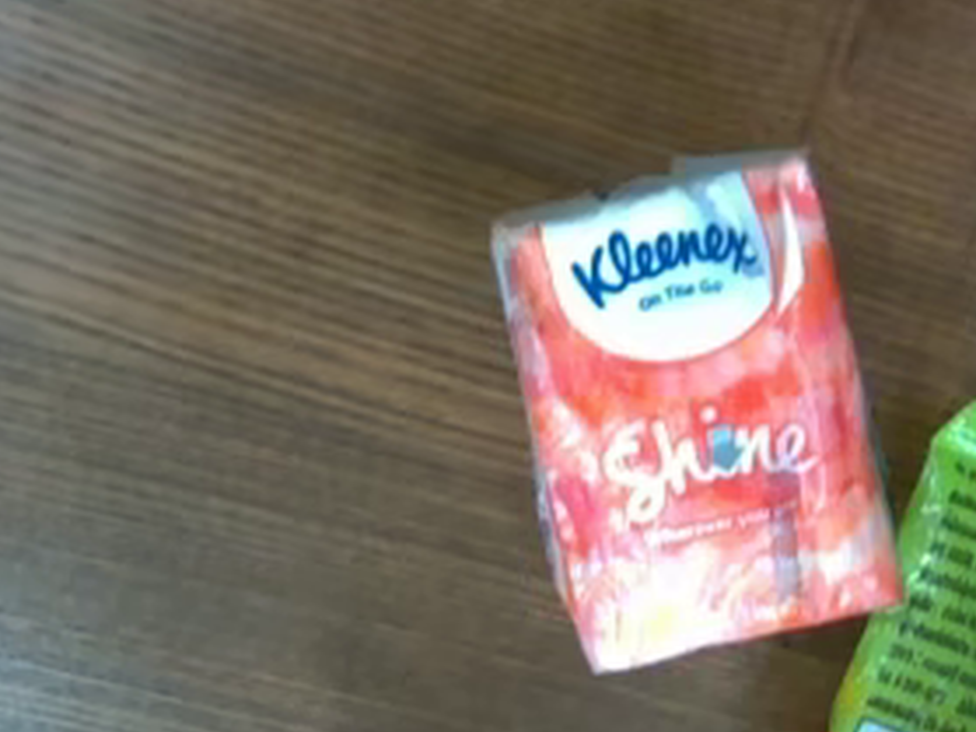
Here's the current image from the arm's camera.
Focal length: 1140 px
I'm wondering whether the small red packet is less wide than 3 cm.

Nope.

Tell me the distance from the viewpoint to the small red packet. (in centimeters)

18.1

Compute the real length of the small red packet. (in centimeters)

7.4

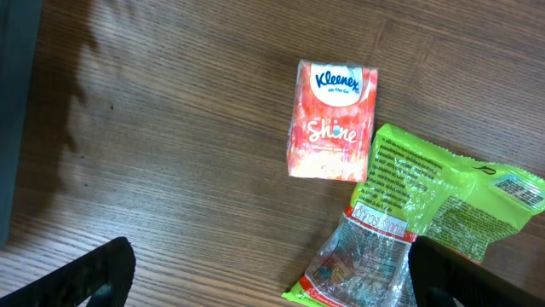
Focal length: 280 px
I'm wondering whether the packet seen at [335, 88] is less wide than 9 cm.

Yep.

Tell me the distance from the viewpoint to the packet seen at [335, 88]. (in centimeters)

17.0

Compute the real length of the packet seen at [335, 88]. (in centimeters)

7.2

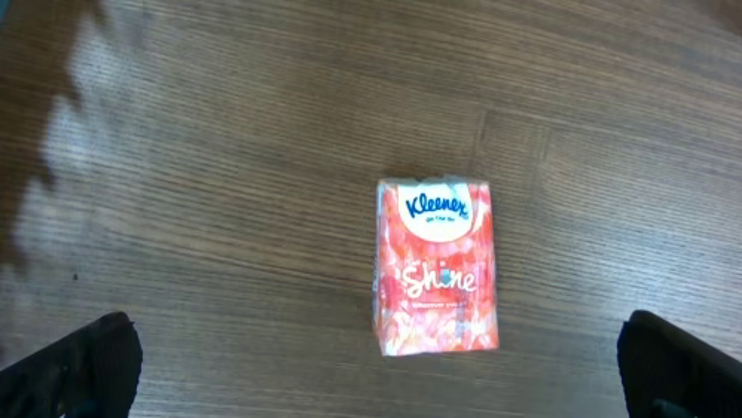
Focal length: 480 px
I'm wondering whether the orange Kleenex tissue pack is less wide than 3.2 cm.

Nope.

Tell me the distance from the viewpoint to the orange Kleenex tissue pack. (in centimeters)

20.6

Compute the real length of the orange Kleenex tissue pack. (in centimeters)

7.4

